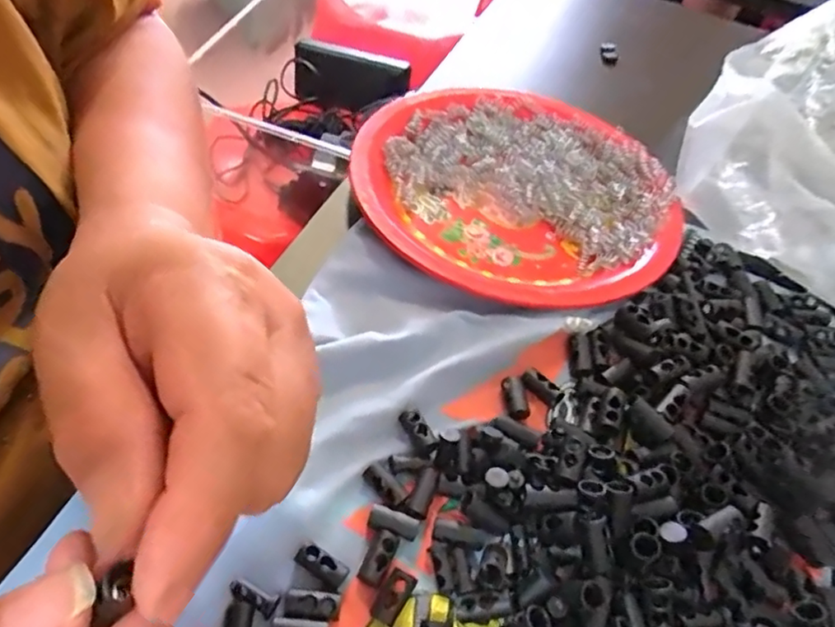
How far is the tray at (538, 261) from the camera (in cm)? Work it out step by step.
Edge pixels: (349, 157), (682, 239)
Actual size ~ 17.7 cm
Apparent size = sqrt((682 - 349)**2 + (239 - 157)**2) = 343 px
Focal length ~ 590 px
Distance = focal length * actual size / apparent size = 590 * 17.7 / 343 = 30.4 cm
